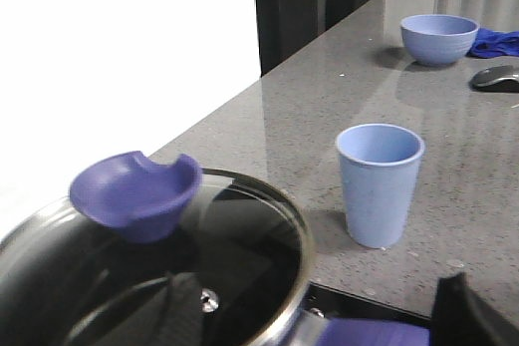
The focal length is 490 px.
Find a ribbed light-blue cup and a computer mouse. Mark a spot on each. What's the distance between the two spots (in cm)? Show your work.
Ribbed light-blue cup: at (380, 155), depth ~ 50.5 cm
Computer mouse: at (499, 78), depth ~ 81.9 cm
Gap across the image ~ 27.4 cm
Depth gap = 81.9 - 50.5 = 31.4 cm
Distance = sqrt(gap across the image**2 + depth gap**2) = sqrt(27.4**2 + 31.4**2) = 41.7 cm
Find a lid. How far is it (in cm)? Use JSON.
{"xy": [74, 279], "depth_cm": 26.4}
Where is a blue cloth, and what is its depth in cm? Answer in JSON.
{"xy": [492, 43], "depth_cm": 99.5}
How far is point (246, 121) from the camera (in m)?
0.732
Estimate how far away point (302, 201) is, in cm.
55.9
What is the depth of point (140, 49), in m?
0.592
